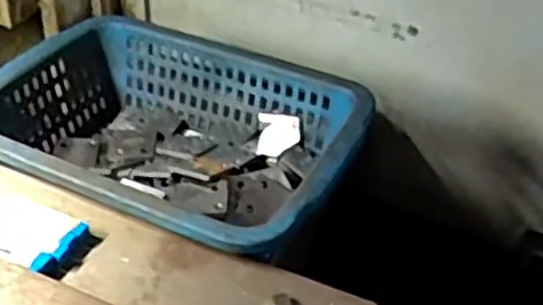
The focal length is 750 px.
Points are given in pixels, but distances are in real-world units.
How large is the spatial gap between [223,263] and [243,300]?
3.6 cm

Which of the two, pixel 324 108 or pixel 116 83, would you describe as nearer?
pixel 324 108

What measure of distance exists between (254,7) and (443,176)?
315 mm

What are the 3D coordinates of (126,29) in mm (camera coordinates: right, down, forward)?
(-157, -132, 801)

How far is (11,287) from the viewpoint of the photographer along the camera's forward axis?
494 mm

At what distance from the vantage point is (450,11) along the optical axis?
0.817 m

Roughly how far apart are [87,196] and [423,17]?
438mm

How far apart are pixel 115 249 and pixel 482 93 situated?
0.484 m

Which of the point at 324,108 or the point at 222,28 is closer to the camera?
the point at 324,108

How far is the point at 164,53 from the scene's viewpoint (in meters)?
0.797

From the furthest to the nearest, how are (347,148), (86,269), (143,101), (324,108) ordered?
1. (143,101)
2. (324,108)
3. (347,148)
4. (86,269)

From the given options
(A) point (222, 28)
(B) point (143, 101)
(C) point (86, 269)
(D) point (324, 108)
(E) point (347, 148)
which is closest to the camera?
(C) point (86, 269)

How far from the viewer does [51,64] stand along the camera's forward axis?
0.745m

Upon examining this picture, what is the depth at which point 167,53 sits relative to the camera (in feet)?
2.613

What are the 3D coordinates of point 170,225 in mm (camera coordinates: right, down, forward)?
(-77, 55, 560)

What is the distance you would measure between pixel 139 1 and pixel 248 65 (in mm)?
309

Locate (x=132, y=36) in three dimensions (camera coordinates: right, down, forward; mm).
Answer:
(-150, -125, 802)

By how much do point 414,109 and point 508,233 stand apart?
0.198 meters

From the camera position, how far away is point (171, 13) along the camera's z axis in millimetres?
1002

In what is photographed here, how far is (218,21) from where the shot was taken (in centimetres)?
98.6

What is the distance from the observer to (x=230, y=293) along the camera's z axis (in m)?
0.532

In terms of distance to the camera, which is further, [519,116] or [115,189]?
[519,116]

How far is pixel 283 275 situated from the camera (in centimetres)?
54.6
